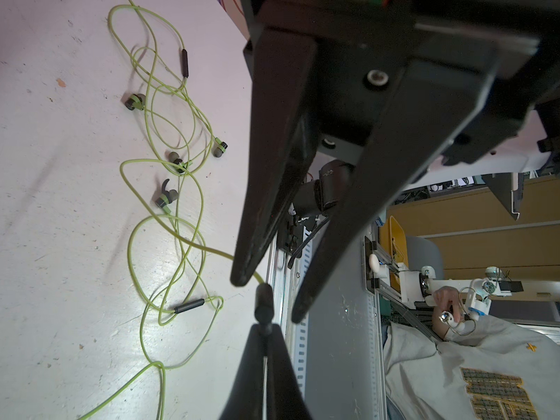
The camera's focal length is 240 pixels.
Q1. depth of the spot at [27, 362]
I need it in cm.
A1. approx. 15.4 centimetres

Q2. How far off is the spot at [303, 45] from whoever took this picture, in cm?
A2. approx. 7.2 centimetres

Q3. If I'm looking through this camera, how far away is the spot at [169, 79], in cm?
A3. approx. 29.0 centimetres

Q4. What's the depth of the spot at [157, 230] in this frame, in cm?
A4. approx. 24.5 centimetres

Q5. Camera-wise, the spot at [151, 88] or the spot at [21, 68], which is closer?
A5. the spot at [21, 68]

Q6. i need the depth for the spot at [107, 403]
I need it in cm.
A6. approx. 18.7 centimetres

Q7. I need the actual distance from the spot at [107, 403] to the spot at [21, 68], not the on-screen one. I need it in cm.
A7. approx. 27.0 centimetres

